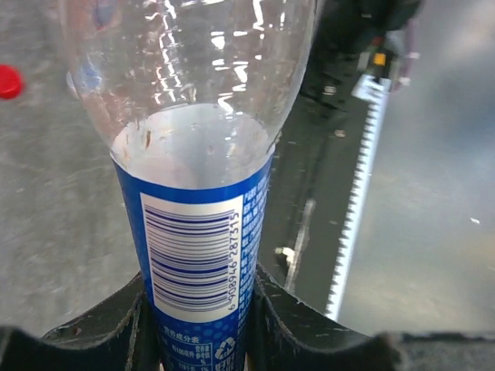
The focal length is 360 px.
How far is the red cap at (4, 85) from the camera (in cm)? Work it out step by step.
Real size: about 3.3 cm
Opposite edges: (4, 64), (4, 98)
Apparent size = 98 - 64 = 34 px
Depth = focal length * real size / apparent size = 360 * 3.3 / 34 = 34.9 cm
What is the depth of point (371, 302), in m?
0.401
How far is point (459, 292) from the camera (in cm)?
43.4
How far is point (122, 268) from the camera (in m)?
0.341
